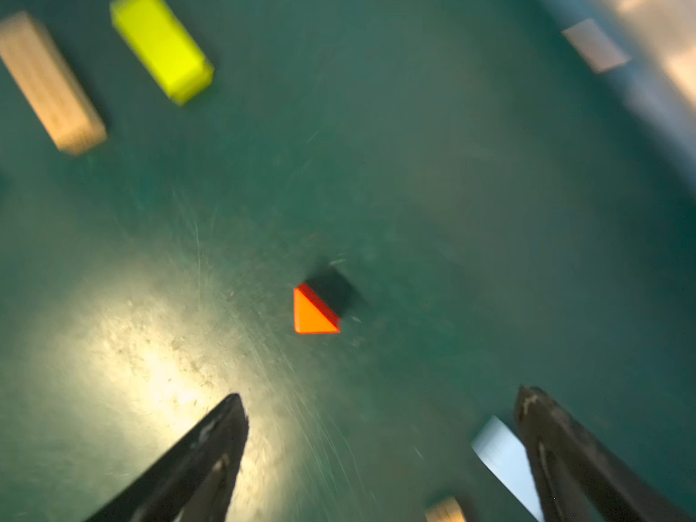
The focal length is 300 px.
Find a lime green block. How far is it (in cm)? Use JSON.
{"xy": [157, 37], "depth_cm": 19.7}
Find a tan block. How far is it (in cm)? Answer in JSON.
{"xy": [43, 75], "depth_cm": 20.3}
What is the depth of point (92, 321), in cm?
20.7
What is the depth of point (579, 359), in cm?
24.8
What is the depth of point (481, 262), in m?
0.243
